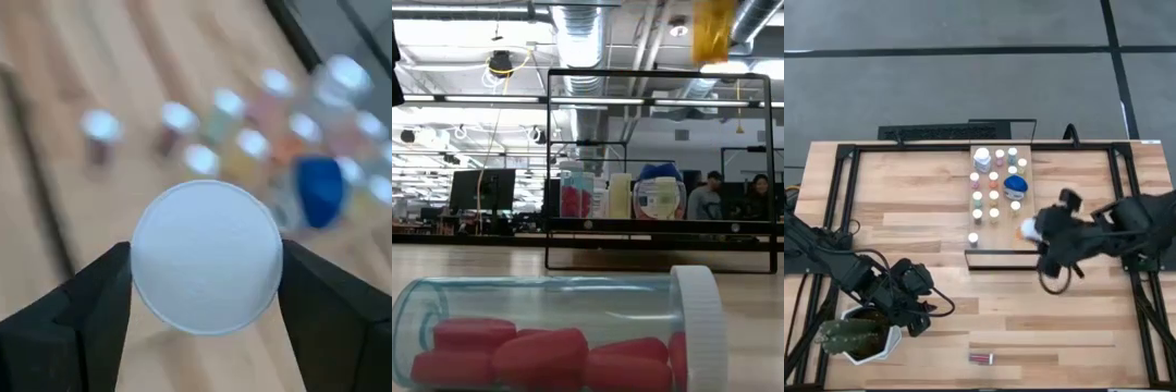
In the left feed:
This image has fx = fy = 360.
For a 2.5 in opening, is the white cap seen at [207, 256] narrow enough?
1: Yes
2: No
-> 1
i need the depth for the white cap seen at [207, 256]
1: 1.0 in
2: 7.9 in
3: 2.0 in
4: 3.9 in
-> 4
